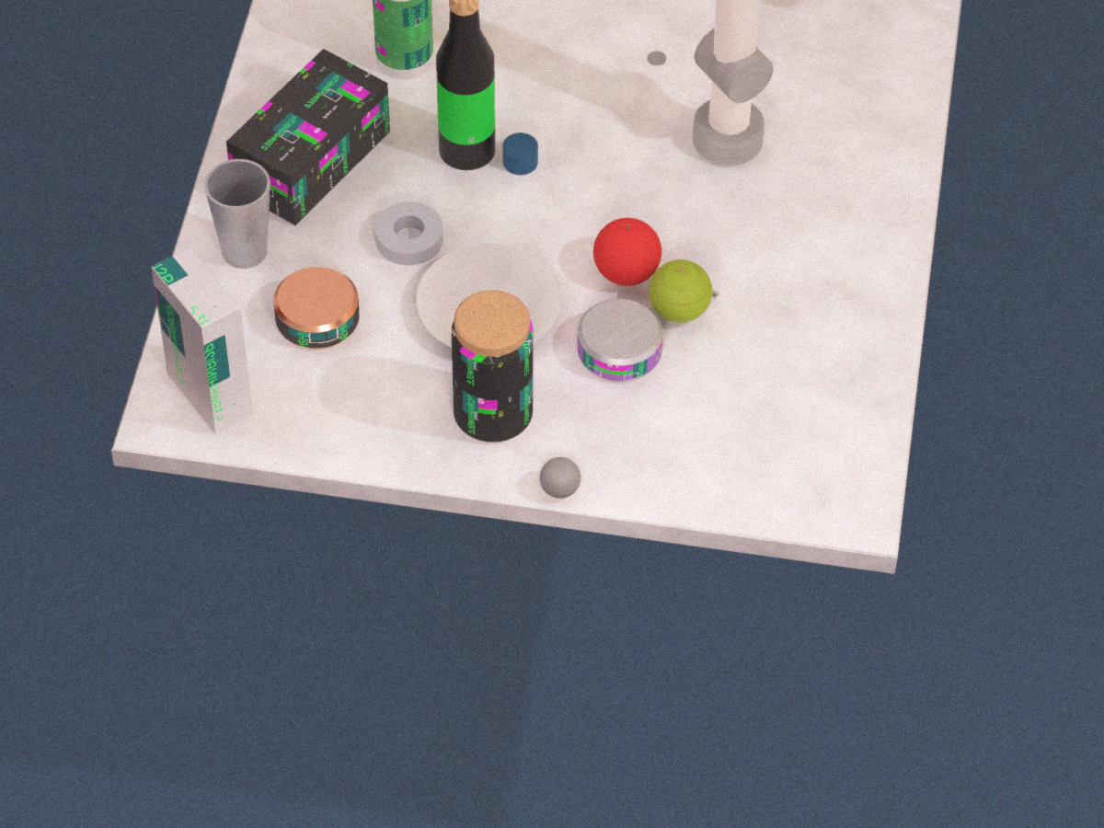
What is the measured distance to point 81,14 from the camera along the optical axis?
4232 mm

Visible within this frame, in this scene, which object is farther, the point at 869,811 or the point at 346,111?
the point at 869,811

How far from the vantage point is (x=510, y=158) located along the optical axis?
3171mm

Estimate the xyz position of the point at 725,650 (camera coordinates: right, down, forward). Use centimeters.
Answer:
(20.6, 28.1, 360.4)

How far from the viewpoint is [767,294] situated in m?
3.091

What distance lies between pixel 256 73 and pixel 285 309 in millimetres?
363

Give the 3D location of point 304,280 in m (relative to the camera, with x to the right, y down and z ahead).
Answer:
(-0.248, -0.135, 3.052)

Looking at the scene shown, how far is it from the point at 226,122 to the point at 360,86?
16.6cm

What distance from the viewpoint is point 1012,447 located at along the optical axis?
3789 millimetres

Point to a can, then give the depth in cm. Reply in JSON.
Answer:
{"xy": [619, 339], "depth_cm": 300.9}

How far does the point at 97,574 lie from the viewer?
3.663 meters

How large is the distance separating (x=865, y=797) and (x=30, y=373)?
1.190 m

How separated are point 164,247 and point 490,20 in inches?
32.15

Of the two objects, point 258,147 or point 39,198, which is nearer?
point 258,147

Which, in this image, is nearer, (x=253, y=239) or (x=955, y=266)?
(x=253, y=239)

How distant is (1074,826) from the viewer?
346.4cm

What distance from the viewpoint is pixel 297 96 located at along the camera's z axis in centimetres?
314.8

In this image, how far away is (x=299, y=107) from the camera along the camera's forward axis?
10.298 feet
